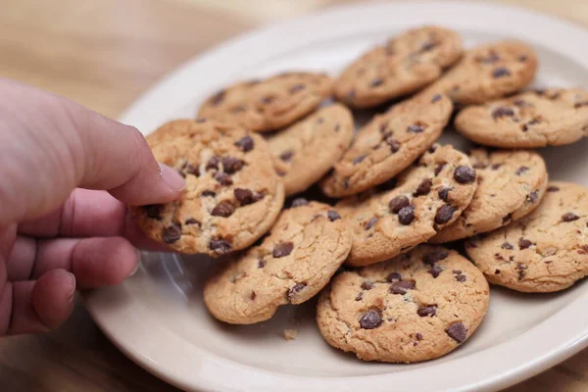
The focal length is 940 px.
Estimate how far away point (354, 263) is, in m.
0.33
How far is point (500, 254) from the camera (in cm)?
33.2
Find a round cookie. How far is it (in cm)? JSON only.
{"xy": [405, 306], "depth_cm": 32.1}
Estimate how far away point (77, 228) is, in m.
0.36
